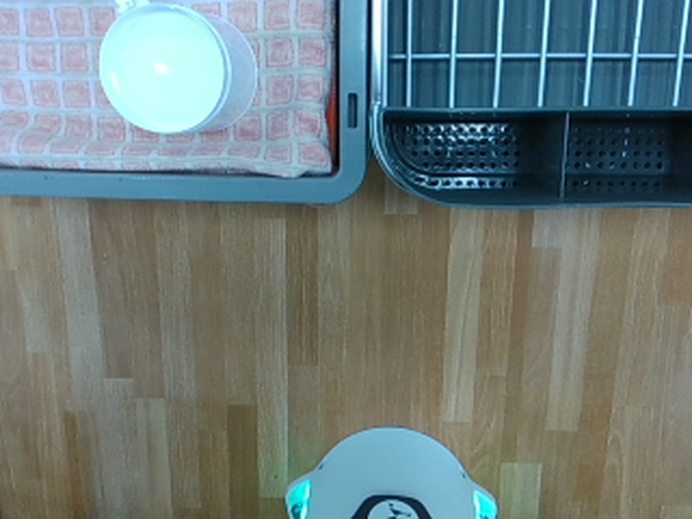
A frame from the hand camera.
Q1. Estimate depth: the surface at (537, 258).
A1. Approximately 538 millimetres.

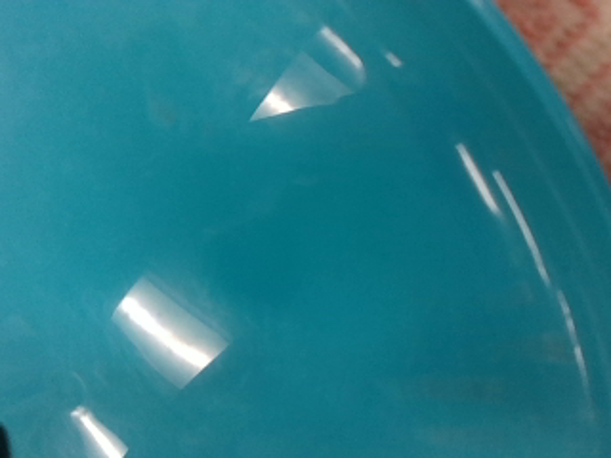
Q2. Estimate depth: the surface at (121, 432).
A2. Approximately 98 millimetres.

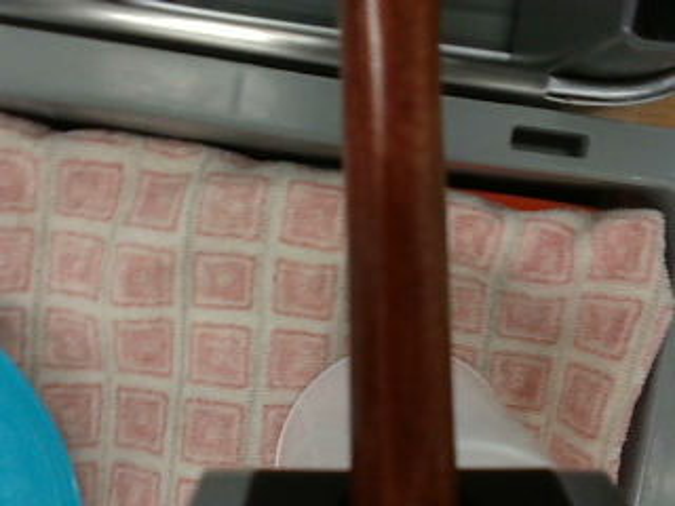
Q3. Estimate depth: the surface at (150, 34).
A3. Approximately 153 millimetres.

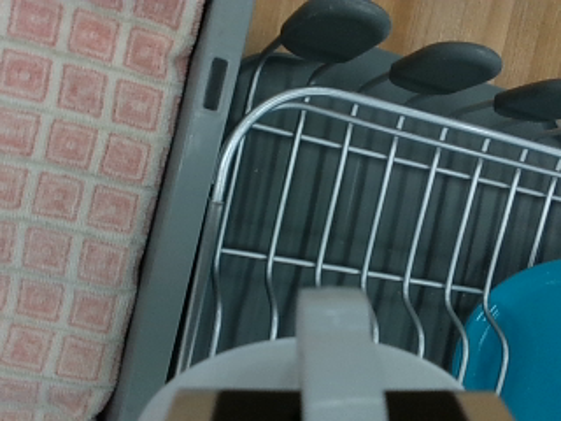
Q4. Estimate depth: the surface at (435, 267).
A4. Approximately 367 millimetres.

